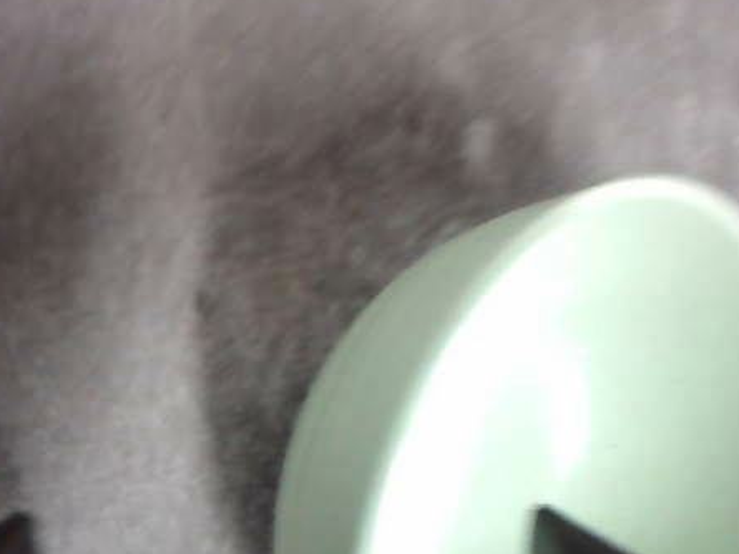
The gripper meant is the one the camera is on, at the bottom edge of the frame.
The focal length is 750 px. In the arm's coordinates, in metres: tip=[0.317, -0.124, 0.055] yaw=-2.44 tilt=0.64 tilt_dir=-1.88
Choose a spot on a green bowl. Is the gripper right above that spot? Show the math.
Green bowl: pixel (592, 355)
Where the gripper would land: (290, 530)
Gap right in the image ≈ 0.099 m
Gap up in the image ≈ 0.025 m
Image right, in the arm's axes = (cos(yaw), sin(yaw)) = (cos(-2.44), sin(-2.44)) = (-0.764, -0.645)
Image up, in the arm's axes = (-sin(yaw), cos(yaw)) = (0.645, -0.764)
Move = gap right * image right + gap up * image up = 0.099 * (-0.764, -0.645) + 0.025 * (0.645, -0.764) = (-0.060, -0.083) m
Goal = tip + move = (0.317, -0.124) + (-0.060, -0.083) = (0.257, -0.207) m
Distance to move = sqrt((-0.060)^2 + (-0.083)^2) = 0.102 m
Lined up (within 0.02 m)? 0.102 >= 0.02, so no
